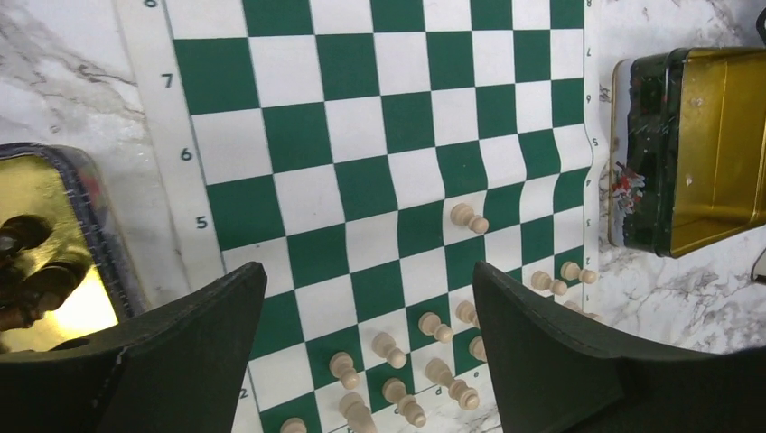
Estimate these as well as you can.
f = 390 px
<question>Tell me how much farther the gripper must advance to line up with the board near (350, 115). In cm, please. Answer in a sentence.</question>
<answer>In the gripper's forward direction, the gap from the tips to the board measures 12.2 centimeters.</answer>
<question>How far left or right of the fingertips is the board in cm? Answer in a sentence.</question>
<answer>Lining my fingers up with the board takes a sideways move of 1.4 centimeters to the left.</answer>
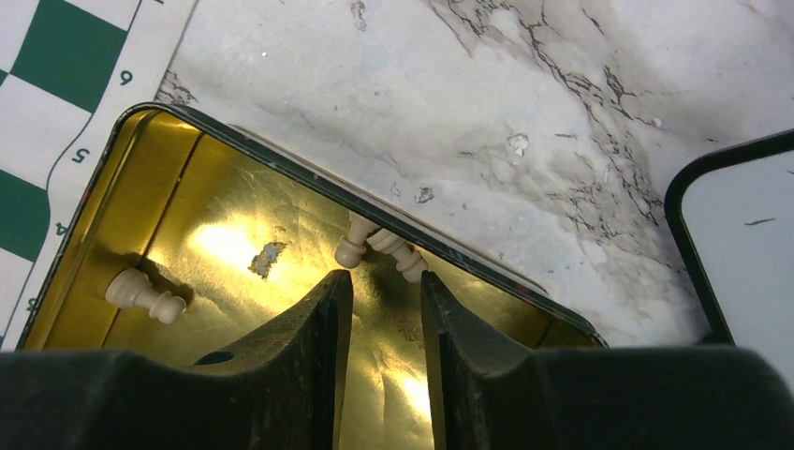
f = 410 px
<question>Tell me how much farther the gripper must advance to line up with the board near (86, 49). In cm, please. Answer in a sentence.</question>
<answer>In the gripper's forward direction, the gap from the tips to the board measures 8.2 centimeters.</answer>
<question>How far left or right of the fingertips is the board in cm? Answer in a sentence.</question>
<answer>Lining my fingers up with the board takes a sideways move of 12.4 centimeters to the left.</answer>
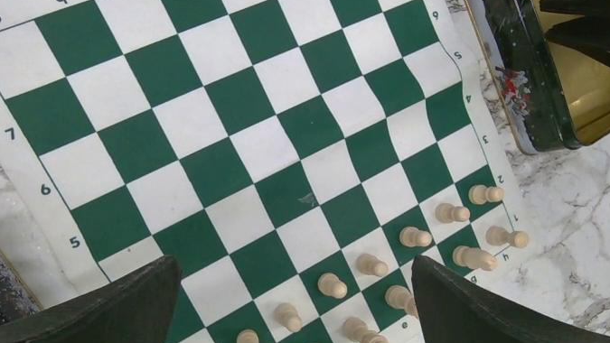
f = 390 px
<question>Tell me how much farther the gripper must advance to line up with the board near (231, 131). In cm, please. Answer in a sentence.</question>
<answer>In the gripper's forward direction, the gap from the tips to the board measures 13.6 centimeters.</answer>
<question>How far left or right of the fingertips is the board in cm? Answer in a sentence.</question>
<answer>Lining my fingers up with the board takes a sideways move of 4.8 centimeters to the left.</answer>
